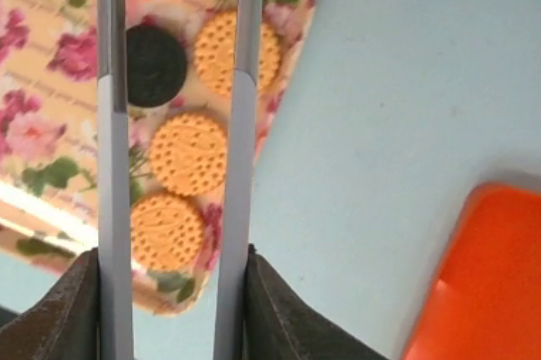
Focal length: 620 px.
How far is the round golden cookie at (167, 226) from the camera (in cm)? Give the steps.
Physical size ≈ 4.7 cm
Endpoints: (167, 192), (167, 271)
Size in pixels = 271 − 192 = 79 px
Distance = focal length × physical size ÷ size in pixels = 620 × 4.7 ÷ 79 = 36.9 cm
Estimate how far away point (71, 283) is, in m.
0.121
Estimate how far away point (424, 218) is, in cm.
35.1
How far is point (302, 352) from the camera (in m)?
0.088
